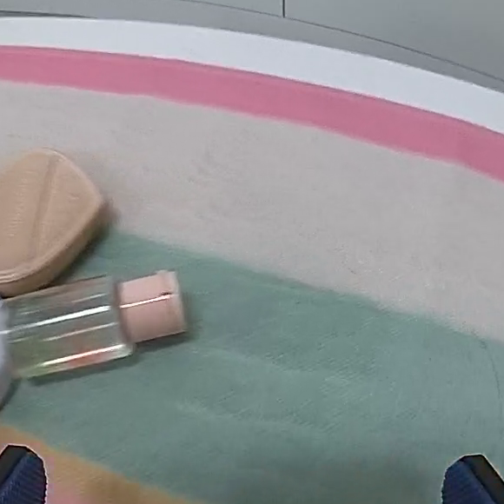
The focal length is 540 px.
[request] Tell me how far into the scene the pink cap seen at [151, 303] sits, measured from the camera. (Unit: millimeters)
[reply] 162
[request] Quick check: width of the pink cap seen at [151, 303]? (Unit: millimeters)
[reply] 19
